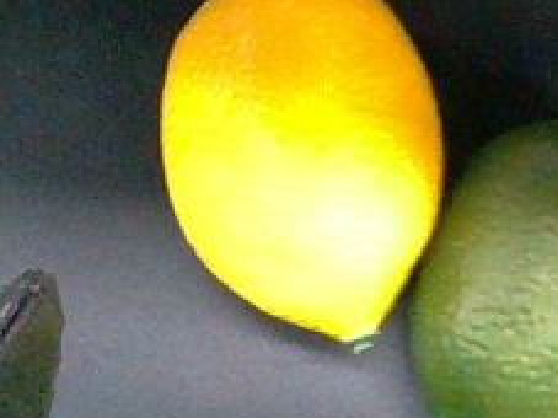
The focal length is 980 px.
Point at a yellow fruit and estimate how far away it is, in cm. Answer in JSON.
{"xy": [303, 129], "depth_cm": 20.4}
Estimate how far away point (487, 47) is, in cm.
27.5
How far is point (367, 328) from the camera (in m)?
0.226
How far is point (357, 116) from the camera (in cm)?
20.8
